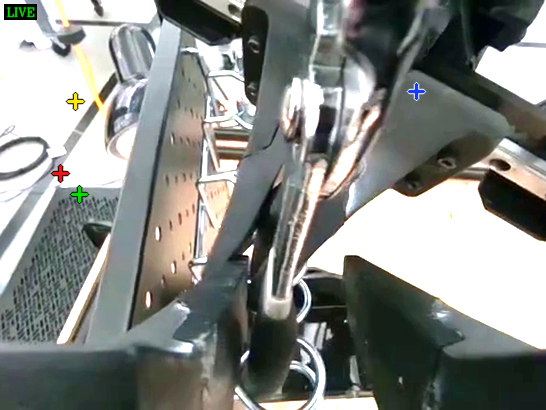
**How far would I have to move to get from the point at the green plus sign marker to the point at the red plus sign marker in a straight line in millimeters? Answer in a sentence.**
In the real scene, the point at the green plus sign marker and the point at the red plus sign marker are separated by 1075 mm, point to point.

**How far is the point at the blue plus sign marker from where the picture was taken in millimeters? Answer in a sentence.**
From where the picture was taken, the point at the blue plus sign marker is about 100 mm away.

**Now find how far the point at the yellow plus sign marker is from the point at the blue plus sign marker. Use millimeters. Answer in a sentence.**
The segment joining the point at the blue plus sign marker and the point at the yellow plus sign marker has a length of 2540 mm.

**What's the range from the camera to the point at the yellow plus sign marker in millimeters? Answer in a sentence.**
Measured from the camera, the point at the yellow plus sign marker is 2228 mm away.

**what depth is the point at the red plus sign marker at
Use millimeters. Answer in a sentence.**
Relative to the camera, the point at the red plus sign marker sits at a depth of 1840 mm.

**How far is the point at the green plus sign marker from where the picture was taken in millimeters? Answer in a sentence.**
Measured from the camera, the point at the green plus sign marker is 941 mm away.

